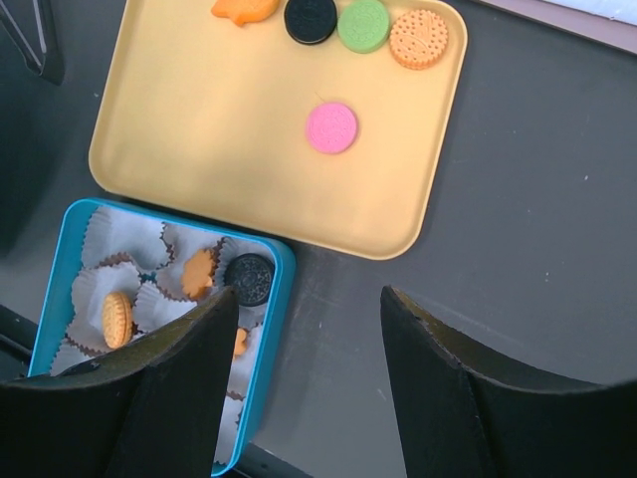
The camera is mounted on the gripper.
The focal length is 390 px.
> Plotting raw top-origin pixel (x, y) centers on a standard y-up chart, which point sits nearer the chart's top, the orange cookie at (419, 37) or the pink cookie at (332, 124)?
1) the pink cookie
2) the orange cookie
1
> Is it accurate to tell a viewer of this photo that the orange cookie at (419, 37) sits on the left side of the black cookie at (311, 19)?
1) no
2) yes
1
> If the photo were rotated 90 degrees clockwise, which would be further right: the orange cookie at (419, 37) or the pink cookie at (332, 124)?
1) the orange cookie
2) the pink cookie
1
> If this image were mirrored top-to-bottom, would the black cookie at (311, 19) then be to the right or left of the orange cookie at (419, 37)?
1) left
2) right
1
